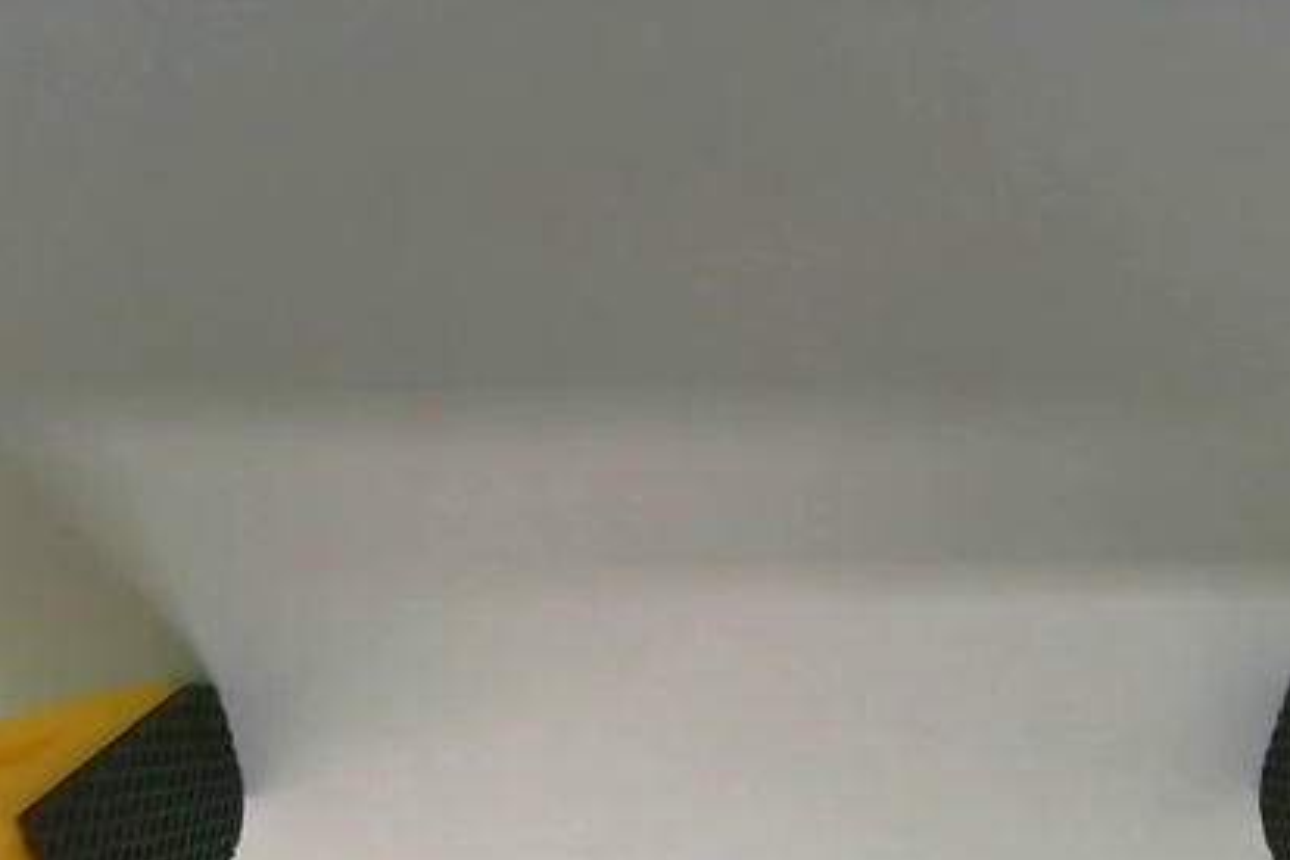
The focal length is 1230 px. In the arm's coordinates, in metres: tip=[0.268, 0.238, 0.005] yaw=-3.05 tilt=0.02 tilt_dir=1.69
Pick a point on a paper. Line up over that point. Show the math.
Paper: at (743, 303)
Where the gripper would land: (746, 737)
Offset right in the image ≈ 0.000 m
Offset up in the image ≈ 0.039 m
Image right, in the arm's axes = (cos(yaw), sin(yaw)) = (cos(-3.05), sin(-3.05)) = (-0.996, -0.091)
Image up, in the arm's axes = (-sin(yaw), cos(yaw)) = (0.091, -0.996)
Move = offset right × image right + offset up × image up = 0.000 × (-0.996, -0.091) + 0.039 × (0.091, -0.996) = (0.004, -0.039) m
Target = tip + move = (0.268, 0.238) + (0.004, -0.039) = (0.272, 0.199) m
Length of the move = √(0.004² + (-0.039)²) = 0.039 m
Lined up already (within 0.02 m)? 0.039 ≥ 0.02, so no
